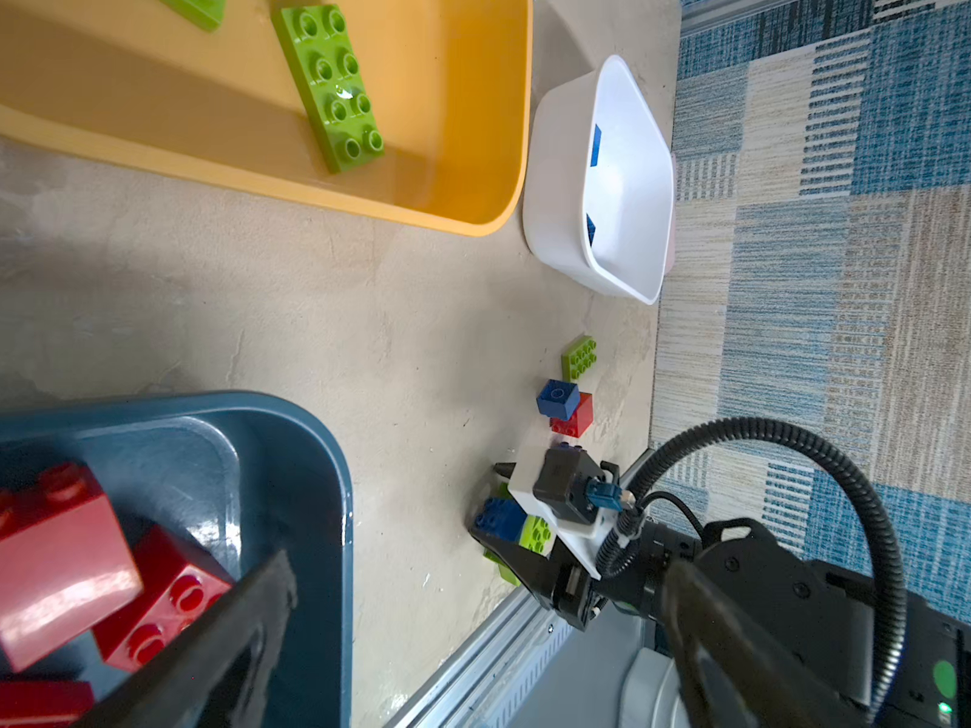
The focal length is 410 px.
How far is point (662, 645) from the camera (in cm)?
79.7
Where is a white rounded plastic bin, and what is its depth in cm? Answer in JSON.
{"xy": [607, 231], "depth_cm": 48.0}
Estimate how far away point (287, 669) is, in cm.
19.0
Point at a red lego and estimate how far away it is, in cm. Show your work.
Location: (45, 565)
Edges: (8, 490), (86, 630)
Span in pixels = √((86 - 8)² + (630 - 490)²) = 160 px
Actual span ≈ 4.7 cm
Distance = focal length × actual span / span in pixels = 410 × 4.7 / 160 = 12.0 cm
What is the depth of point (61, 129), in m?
0.09
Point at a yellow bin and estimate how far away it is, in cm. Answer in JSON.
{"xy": [97, 79], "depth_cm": 13.6}
